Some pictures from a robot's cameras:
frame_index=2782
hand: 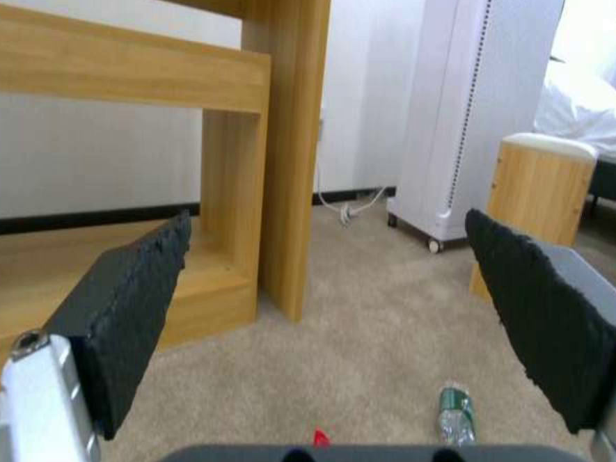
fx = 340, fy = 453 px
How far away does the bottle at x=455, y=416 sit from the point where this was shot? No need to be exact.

Its depth is about 663 mm.

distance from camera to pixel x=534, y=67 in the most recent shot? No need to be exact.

The depth is 1405 mm.

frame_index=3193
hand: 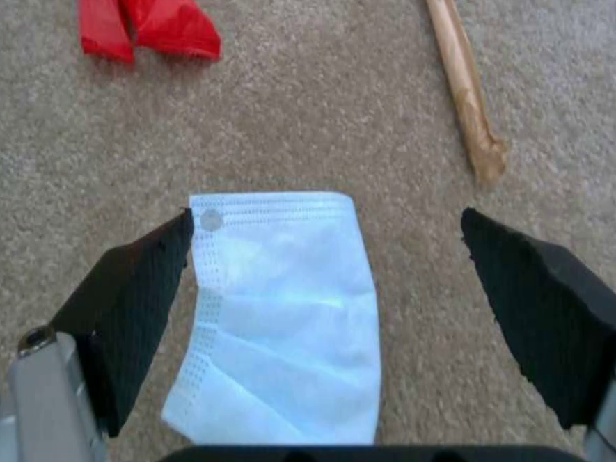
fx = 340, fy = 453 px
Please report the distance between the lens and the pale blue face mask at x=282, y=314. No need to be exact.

Close to 149 mm.

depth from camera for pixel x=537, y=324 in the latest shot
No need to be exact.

It's 91 mm away.

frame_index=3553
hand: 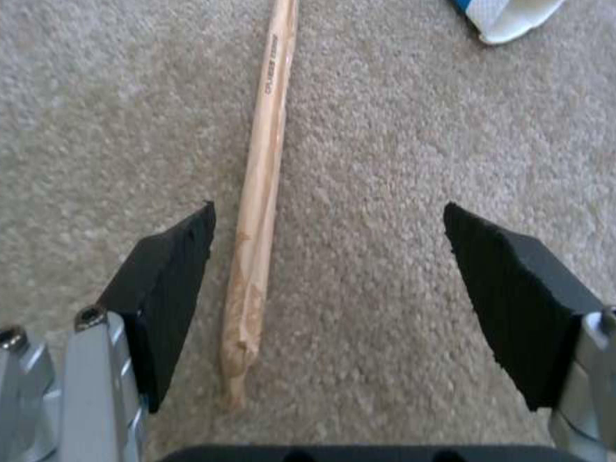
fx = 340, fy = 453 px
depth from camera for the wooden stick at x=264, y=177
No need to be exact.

I'd estimate 150 mm.

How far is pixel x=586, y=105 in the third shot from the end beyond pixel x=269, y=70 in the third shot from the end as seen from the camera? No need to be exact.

1273 mm more distance.

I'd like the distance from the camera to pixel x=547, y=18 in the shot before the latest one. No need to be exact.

280 mm, roughly.

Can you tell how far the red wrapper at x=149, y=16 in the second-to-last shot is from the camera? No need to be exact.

I'd estimate 221 mm.

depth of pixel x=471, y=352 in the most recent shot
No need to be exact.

154 mm, roughly.

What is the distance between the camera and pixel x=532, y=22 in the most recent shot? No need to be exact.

It's roughly 248 mm from the lens.

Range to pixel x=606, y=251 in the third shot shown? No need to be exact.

Its depth is about 186 mm.

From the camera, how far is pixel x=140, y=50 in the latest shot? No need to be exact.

Looks like 187 mm.

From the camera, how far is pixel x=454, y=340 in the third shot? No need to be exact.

I'd estimate 155 mm.

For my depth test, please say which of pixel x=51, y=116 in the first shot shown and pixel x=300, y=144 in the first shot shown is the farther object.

Pixel x=51, y=116 in the first shot shown is farther.

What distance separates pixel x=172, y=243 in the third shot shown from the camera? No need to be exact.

It's about 101 mm away.

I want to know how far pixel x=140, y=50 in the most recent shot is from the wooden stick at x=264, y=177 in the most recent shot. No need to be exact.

It comes to 101 mm.

